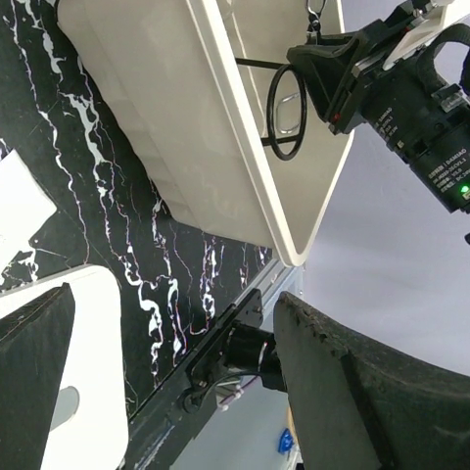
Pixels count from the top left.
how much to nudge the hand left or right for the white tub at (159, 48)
0.9 centimetres left
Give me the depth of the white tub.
26.8 centimetres
